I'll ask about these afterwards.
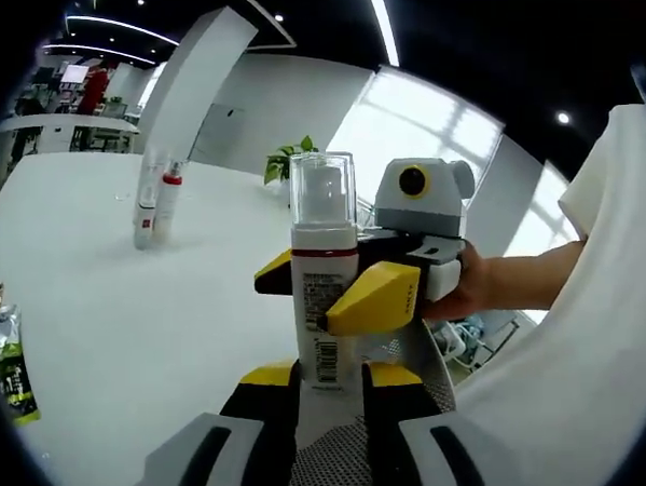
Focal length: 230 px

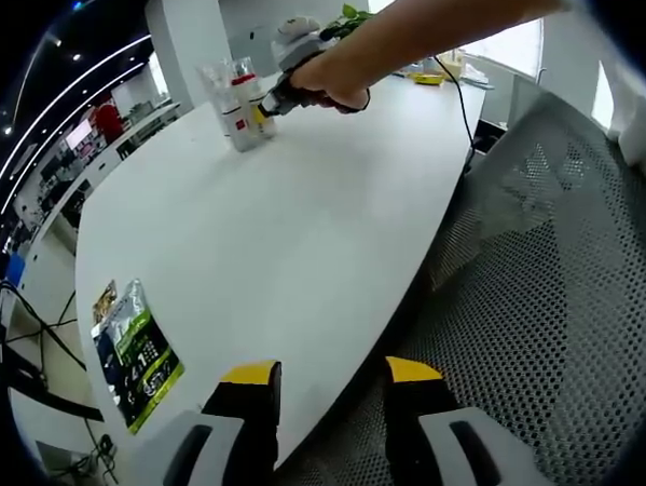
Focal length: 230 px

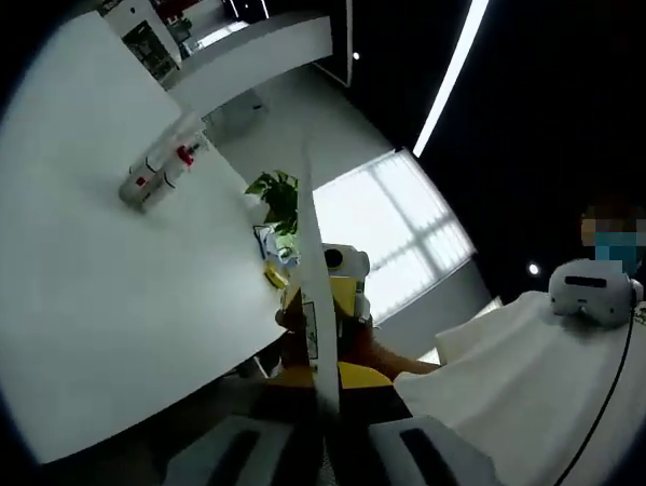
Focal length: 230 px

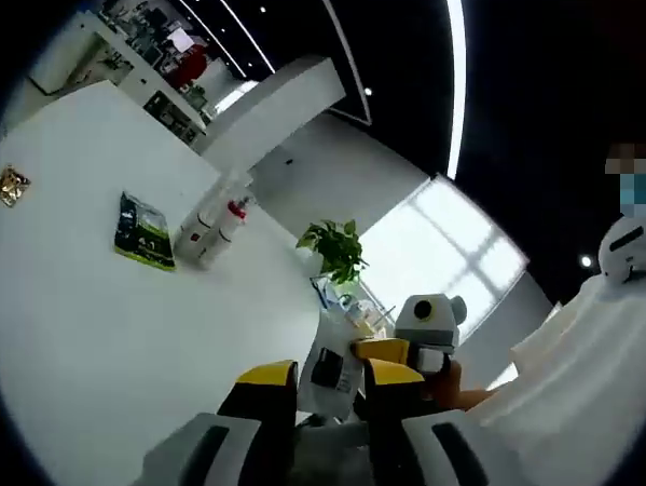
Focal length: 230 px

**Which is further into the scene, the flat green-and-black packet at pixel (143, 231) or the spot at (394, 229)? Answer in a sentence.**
Out of the flat green-and-black packet at pixel (143, 231) and the spot at (394, 229), the one further from the camera is the spot at (394, 229).

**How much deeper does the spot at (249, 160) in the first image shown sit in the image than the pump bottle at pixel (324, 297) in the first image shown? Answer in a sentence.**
The front-to-back separation from the pump bottle at pixel (324, 297) in the first image shown back to the spot at (249, 160) in the first image shown is 281.3 centimetres.

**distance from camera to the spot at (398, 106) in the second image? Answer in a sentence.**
The spot at (398, 106) in the second image has a depth from the camera of 43.0 centimetres.

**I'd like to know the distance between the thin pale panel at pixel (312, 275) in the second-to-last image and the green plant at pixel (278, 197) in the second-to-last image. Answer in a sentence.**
The segment joining the thin pale panel at pixel (312, 275) in the second-to-last image and the green plant at pixel (278, 197) in the second-to-last image has a length of 110.8 centimetres.

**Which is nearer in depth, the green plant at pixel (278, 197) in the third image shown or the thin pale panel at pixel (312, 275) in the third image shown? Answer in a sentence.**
Depth-wise, of the green plant at pixel (278, 197) in the third image shown and the thin pale panel at pixel (312, 275) in the third image shown, the nearer is the thin pale panel.

